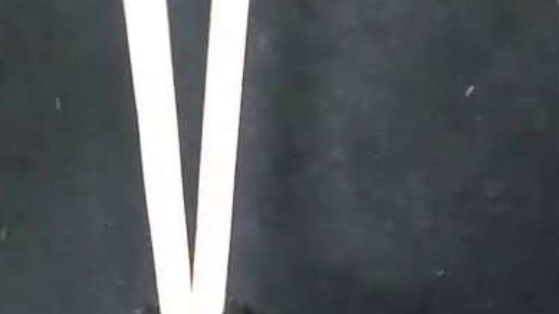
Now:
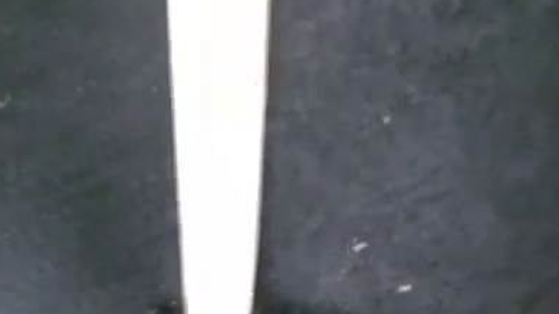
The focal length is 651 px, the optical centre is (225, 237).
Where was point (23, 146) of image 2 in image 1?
[14, 261]
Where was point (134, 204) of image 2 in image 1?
[91, 294]
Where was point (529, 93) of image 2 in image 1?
[333, 204]
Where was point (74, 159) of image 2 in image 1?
[48, 267]
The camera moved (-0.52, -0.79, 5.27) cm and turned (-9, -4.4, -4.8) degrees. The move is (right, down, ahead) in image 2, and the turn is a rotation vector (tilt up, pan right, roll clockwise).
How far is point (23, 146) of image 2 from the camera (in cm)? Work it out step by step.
Match in image 1: (14, 261)
Lens distortion: small
With the camera's turn undone = (14, 261) rotated by (9, 4.4, 4.8) degrees = (70, 143)
Disparity in x = 70 - 23 = 47 px
Pixels from centre = 70 - 225 = -155 px
Depth = (focal length * move right - pixels from centre * move ahead) / disparity = (651 * (-0.52) - (-155) * 5.27) / 47 = (-338.52 - (-816.85)) / 47 = 478.33 / 47 = 10.2 cm
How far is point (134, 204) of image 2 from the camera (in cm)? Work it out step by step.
Match in image 1: (91, 294)
Lens distortion: small
With the camera's turn undone = (91, 294) rotated by (9, 4.4, 4.8) degrees = (142, 182)
Disparity in y = 182 - 204 = -22 px
Pixels from centre = 182 - 237 = -55 px
Depth = (focal length * move down - pixels from centre * move ahead) / disparity = (651 * (-0.79) - (-55) * 5.27) / (-22) = (-514.29 - (-289.85)) / (-22) = -224.44 / (-22) = 10.2 cm
